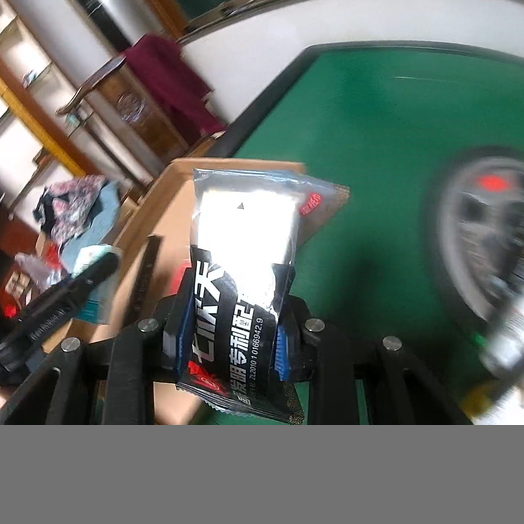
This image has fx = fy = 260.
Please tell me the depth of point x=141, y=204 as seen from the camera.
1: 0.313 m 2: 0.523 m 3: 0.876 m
1
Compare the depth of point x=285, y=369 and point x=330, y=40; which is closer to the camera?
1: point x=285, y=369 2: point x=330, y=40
1
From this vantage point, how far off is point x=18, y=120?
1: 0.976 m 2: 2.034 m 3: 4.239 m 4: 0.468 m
1
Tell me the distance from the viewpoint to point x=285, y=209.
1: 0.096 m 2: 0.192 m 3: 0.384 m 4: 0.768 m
1
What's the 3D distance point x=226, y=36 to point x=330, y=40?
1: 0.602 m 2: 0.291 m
1
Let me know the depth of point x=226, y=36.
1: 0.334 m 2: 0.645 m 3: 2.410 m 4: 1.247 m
4
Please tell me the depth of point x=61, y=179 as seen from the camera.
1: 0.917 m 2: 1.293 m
2
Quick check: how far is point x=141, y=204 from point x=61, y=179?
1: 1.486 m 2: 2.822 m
1
